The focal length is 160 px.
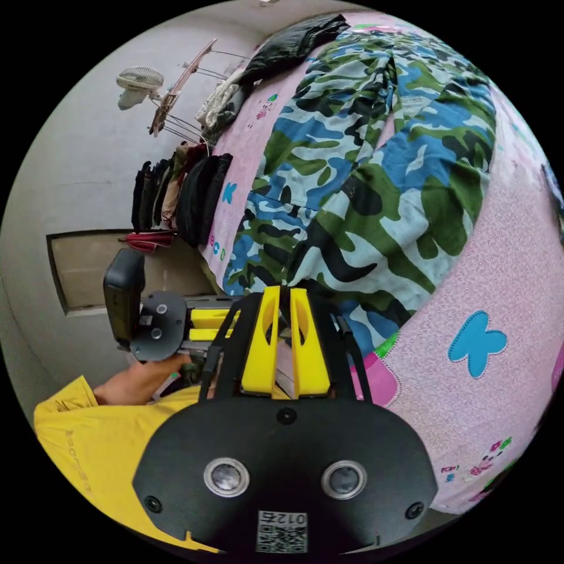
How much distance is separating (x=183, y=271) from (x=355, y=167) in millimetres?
2257

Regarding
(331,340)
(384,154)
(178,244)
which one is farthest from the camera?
(178,244)

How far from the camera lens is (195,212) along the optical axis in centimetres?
57.4

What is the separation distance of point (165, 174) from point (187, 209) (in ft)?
1.776

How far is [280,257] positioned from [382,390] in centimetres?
33.6

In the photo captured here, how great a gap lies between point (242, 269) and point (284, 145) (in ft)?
1.184

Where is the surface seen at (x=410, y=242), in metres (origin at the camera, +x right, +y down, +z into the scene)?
(0.160, -0.058, 0.165)

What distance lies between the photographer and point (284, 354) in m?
0.356

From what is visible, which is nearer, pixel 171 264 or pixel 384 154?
pixel 384 154

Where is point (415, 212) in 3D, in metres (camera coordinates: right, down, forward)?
(0.164, -0.094, 0.151)

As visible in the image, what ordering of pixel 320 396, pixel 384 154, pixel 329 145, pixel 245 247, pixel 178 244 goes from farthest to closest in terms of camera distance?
pixel 178 244, pixel 245 247, pixel 329 145, pixel 384 154, pixel 320 396

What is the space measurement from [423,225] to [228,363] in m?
0.238

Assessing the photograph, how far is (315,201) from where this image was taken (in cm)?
29.8

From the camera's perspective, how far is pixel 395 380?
0.670 ft

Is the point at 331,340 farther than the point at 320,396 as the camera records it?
Yes

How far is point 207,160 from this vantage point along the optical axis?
1.617ft

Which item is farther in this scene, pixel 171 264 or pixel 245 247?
pixel 171 264

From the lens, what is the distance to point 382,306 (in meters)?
0.205

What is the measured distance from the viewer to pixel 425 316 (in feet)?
0.591

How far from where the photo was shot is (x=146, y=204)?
76.5 cm

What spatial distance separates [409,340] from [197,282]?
2.487 m

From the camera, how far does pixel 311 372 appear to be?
0.210 feet

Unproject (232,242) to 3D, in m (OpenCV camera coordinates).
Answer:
(-0.169, -0.150, 0.518)
